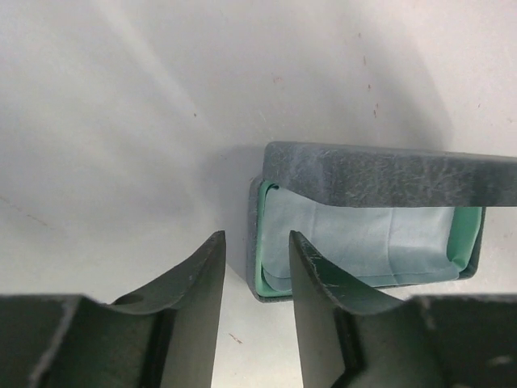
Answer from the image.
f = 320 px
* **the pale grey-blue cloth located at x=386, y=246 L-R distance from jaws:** 8 cm right
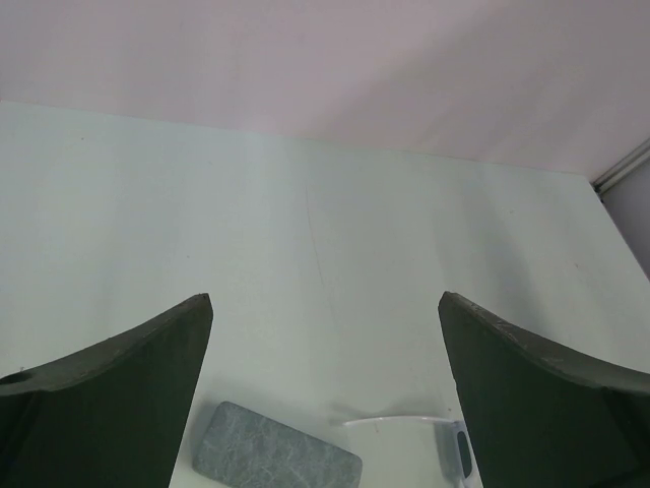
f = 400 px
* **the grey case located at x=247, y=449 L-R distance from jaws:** 8 cm left
